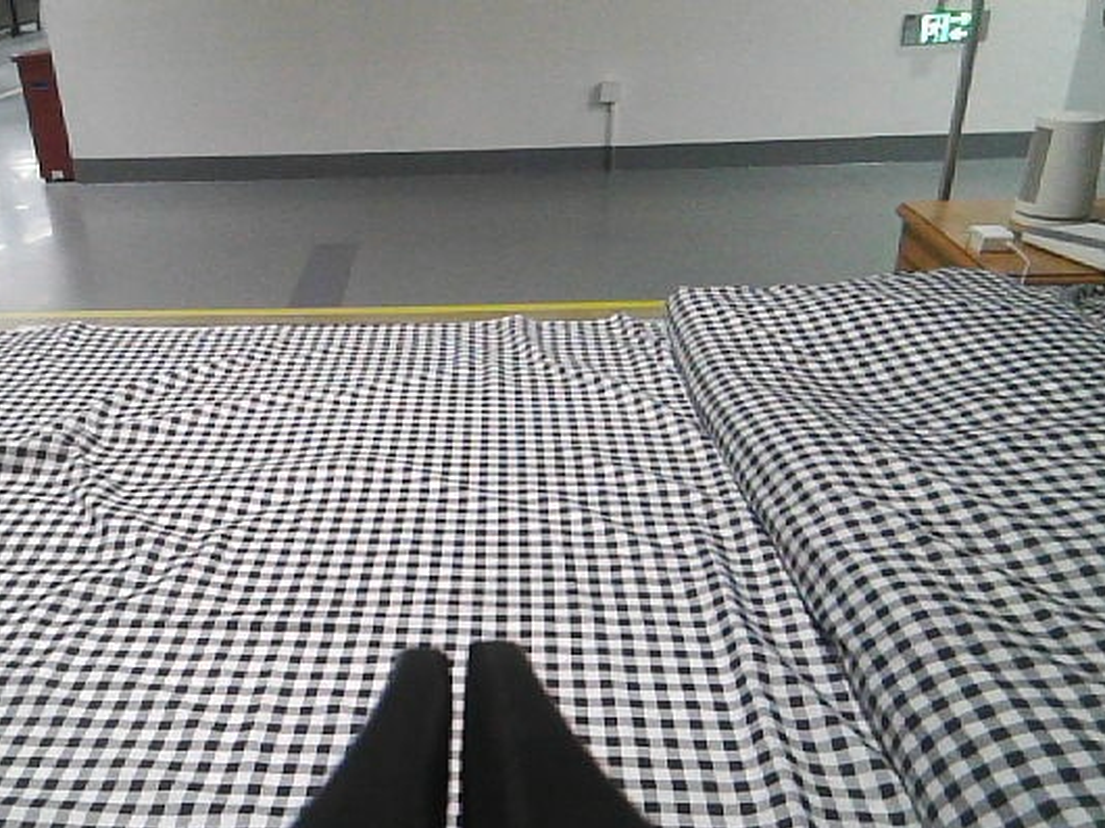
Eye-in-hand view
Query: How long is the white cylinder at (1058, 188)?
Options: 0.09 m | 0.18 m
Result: 0.18 m
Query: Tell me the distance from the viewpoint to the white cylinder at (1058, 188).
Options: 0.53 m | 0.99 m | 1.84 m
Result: 1.84 m
